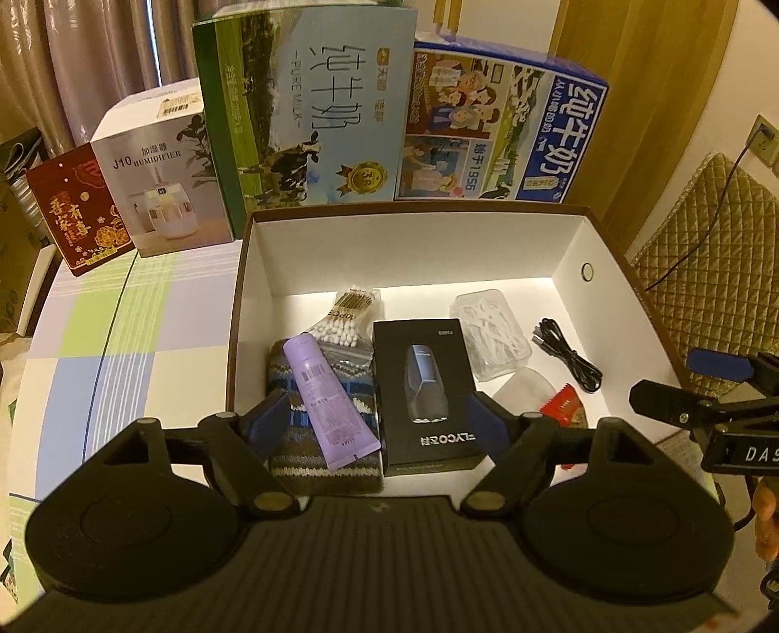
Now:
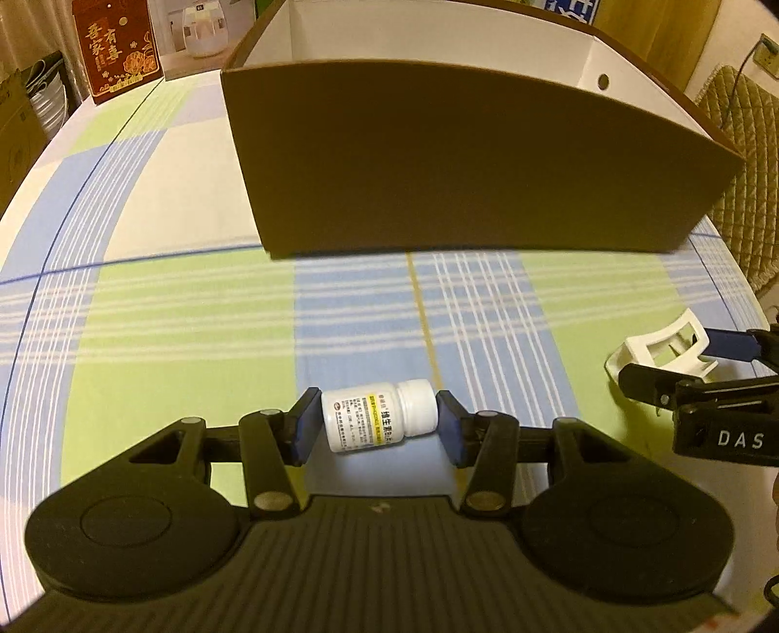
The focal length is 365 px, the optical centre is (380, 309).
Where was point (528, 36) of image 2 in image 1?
[511, 232]
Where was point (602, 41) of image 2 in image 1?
[589, 221]
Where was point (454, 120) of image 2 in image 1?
hidden
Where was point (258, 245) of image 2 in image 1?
hidden
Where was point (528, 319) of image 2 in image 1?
hidden
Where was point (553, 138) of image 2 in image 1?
hidden
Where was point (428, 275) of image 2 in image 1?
hidden
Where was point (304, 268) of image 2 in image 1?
hidden
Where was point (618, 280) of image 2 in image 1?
hidden
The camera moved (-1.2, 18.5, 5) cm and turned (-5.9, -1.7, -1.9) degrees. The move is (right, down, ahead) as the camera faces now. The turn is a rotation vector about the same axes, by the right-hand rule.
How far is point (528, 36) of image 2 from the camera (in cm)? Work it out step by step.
Same point in image 1: (511, 232)
Lens distortion: too large to triangulate
Estimated depth: about 28.6 cm
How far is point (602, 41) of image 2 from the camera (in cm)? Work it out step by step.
Same point in image 1: (589, 221)
Lens distortion: too large to triangulate
Estimated depth: about 26.5 cm
